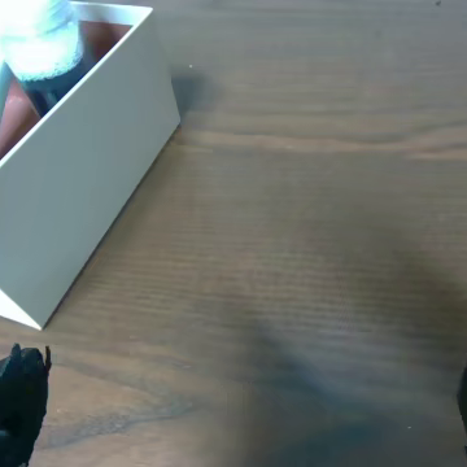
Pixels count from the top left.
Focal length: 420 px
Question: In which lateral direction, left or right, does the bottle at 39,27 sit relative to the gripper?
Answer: left

